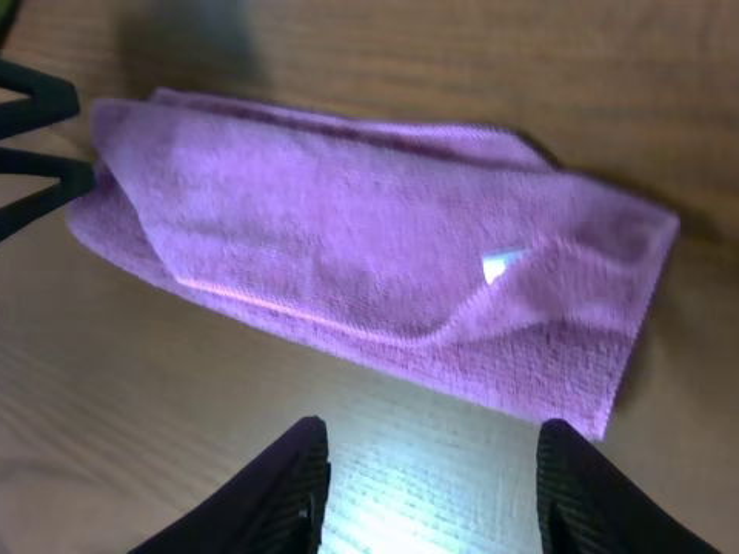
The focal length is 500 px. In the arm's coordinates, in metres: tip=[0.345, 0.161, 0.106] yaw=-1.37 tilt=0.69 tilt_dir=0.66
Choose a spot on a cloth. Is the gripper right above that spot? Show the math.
Cloth: at (319, 222)
Where the gripper would land: (524, 411)
Error right in the picture ≈ -0.092 m
Error up in the picture ≈ 0.083 m
Picture right, in the arm's axes = (cos(yaw), sin(yaw)) = (cos(-1.37), sin(-1.37)) = (0.199, -0.980)
Picture up, in the arm's axes = (-sin(yaw), cos(yaw)) = (0.980, 0.199)
Move = error right * picture right + error up * picture up = -0.092 * (0.199, -0.980) + 0.083 * (0.980, 0.199) = (0.063, 0.107) m
Goal = tip + move = (0.345, 0.161) + (0.063, 0.107) = (0.408, 0.268) m
Distance to move = sqrt(0.063^2 + 0.107^2) = 0.124 m
Lined up (within 0.02 m)? 0.124 >= 0.02, so no
